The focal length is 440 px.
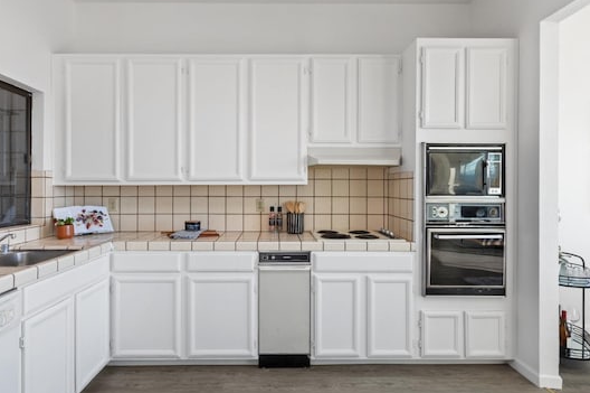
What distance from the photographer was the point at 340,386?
2.77 m

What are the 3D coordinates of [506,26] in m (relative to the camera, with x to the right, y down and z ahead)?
(1.51, -1.21, 3.13)

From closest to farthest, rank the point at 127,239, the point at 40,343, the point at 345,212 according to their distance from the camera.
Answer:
the point at 40,343
the point at 127,239
the point at 345,212

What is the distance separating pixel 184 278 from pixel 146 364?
0.68 meters

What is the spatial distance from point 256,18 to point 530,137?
231 cm

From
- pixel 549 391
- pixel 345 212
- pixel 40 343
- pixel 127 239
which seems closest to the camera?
pixel 40 343

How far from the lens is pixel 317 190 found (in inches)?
148

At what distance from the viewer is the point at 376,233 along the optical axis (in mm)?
3608

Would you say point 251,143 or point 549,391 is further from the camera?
point 251,143

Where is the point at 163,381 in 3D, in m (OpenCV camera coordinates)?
(-0.85, 1.20, 2.88)

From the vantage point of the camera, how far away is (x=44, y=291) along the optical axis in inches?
85.8

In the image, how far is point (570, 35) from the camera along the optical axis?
367 cm

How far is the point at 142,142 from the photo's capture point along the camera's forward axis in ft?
11.1

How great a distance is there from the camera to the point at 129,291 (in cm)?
306

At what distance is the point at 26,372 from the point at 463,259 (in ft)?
8.43

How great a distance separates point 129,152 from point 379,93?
75.9 inches

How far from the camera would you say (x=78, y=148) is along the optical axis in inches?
133

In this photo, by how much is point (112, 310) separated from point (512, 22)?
339 cm

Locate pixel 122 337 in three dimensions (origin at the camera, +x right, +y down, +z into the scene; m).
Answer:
(-1.17, 0.96, 3.05)

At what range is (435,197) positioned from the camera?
117 inches

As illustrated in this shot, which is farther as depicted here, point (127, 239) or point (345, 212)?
point (345, 212)

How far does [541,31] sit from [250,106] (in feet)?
6.56

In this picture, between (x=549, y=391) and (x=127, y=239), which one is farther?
(x=127, y=239)
